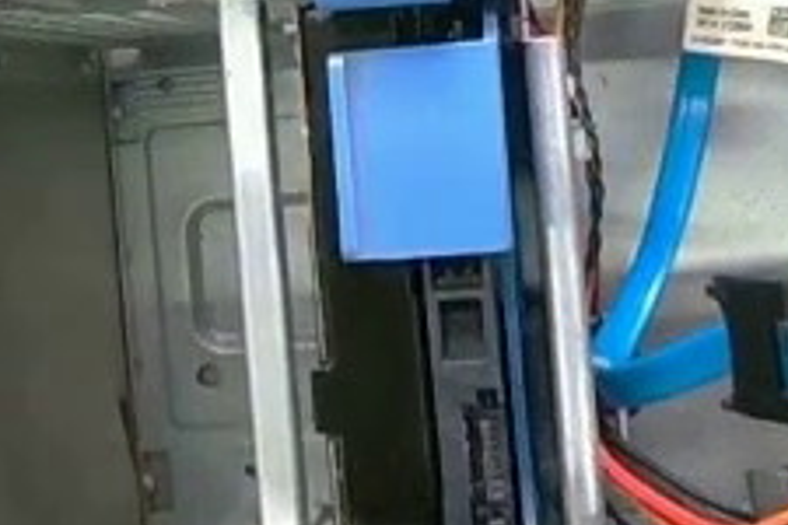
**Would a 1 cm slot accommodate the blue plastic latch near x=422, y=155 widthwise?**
no

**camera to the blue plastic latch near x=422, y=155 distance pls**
17 cm

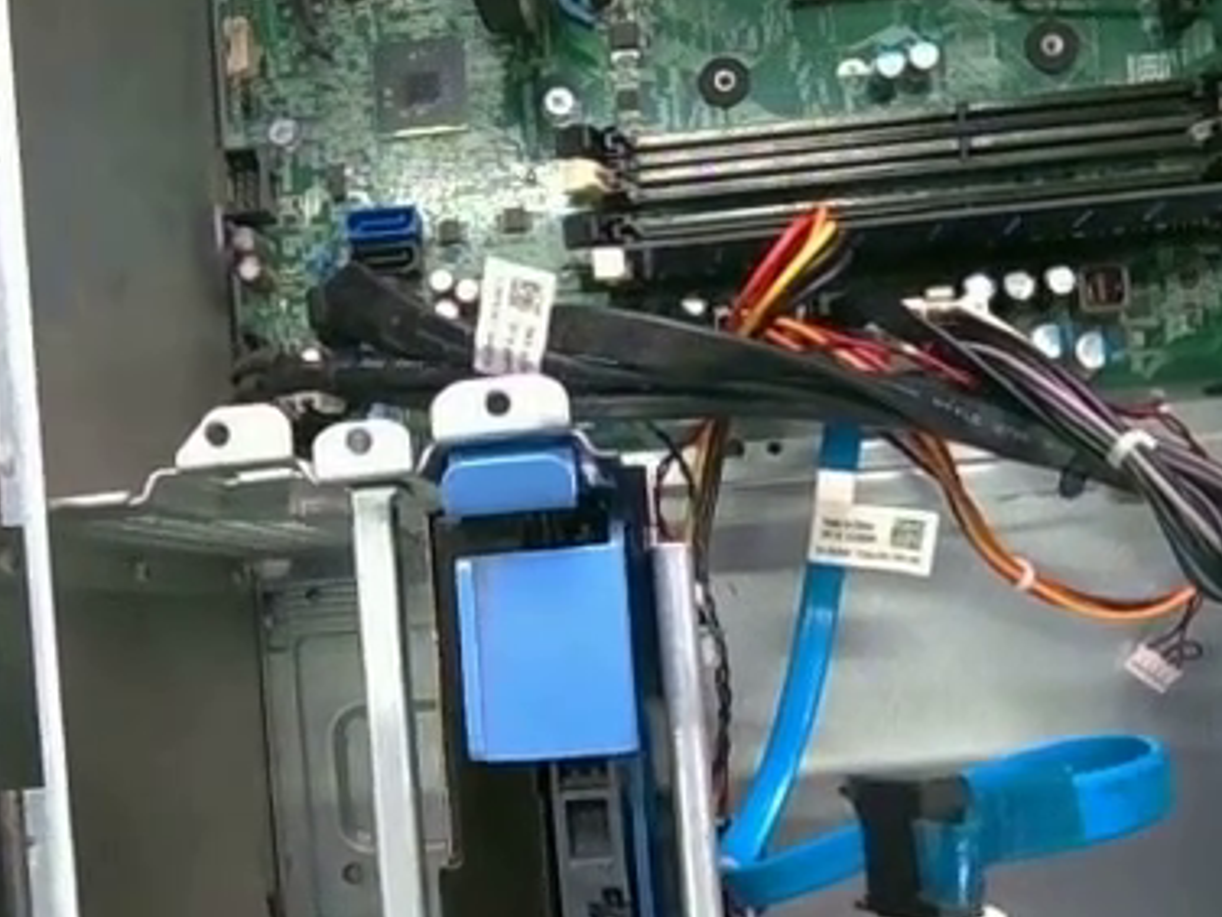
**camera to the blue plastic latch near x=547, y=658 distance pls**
16 cm

